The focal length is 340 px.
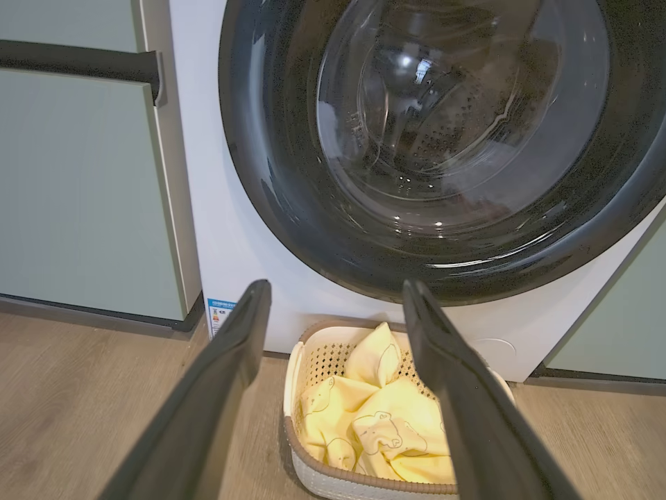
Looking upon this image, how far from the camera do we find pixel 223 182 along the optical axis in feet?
1.372

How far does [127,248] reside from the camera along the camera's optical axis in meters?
0.495

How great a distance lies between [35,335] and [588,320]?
38.52 inches

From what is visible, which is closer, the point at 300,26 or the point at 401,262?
the point at 300,26

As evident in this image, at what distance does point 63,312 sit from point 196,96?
593 millimetres

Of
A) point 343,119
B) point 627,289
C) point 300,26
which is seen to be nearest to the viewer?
point 300,26

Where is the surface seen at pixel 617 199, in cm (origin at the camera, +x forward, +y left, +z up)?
(35.2, -30.6, 5.4)

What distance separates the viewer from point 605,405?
2.138 ft

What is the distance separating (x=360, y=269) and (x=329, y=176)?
0.411 ft

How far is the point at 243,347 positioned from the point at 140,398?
62.2 centimetres

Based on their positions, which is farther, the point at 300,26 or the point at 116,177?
the point at 116,177

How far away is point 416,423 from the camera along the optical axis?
457mm

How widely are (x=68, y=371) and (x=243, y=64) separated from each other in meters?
0.610

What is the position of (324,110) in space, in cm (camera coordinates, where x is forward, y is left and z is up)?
(36.8, 1.0, 15.1)

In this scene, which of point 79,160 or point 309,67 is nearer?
point 309,67

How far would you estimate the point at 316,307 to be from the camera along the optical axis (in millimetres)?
544

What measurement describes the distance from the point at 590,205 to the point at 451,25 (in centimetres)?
24.4

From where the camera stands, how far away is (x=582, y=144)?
1.172 feet

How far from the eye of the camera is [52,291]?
0.565 meters

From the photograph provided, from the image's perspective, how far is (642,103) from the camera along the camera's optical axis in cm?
30.5

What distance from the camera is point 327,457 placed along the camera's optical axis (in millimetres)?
449

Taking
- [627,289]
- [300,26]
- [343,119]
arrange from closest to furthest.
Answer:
[300,26] < [343,119] < [627,289]

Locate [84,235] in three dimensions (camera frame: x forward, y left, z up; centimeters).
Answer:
(48.5, 35.7, 2.0)
